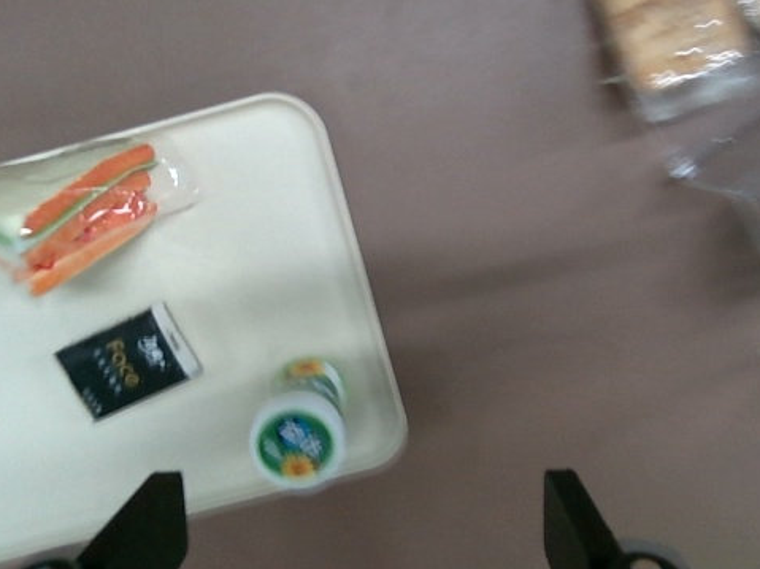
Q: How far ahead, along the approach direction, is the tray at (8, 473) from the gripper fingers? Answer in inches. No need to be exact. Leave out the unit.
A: 11
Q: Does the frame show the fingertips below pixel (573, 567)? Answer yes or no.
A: No.
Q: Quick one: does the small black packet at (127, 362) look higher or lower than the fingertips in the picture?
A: Higher.
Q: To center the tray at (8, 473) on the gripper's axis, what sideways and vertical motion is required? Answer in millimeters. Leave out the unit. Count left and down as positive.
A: (282, 132)
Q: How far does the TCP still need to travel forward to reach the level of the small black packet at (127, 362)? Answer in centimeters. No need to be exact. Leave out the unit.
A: 24
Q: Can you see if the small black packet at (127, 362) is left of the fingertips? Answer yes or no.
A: Yes.
